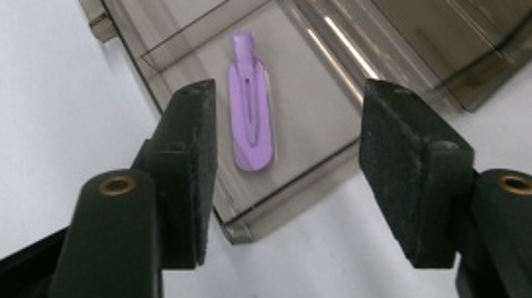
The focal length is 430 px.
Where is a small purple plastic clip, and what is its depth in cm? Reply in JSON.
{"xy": [246, 71], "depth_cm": 16.9}
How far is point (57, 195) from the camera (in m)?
0.171
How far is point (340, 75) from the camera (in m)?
0.167
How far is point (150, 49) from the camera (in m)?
0.184
